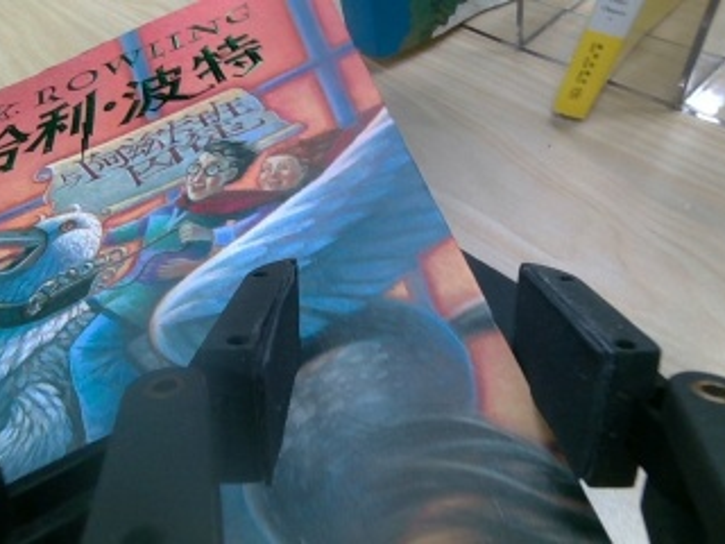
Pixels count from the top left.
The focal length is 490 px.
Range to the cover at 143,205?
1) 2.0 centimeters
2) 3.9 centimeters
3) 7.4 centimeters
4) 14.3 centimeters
4
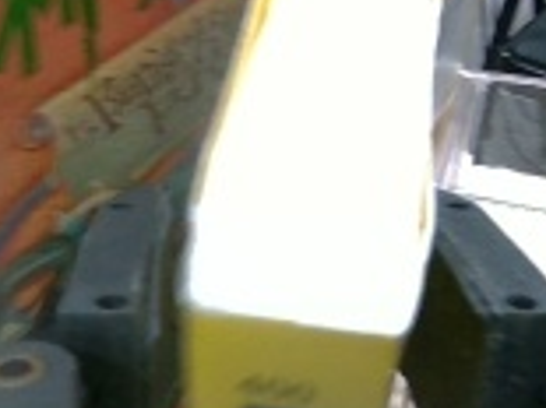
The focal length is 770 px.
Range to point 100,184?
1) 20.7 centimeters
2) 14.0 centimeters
2
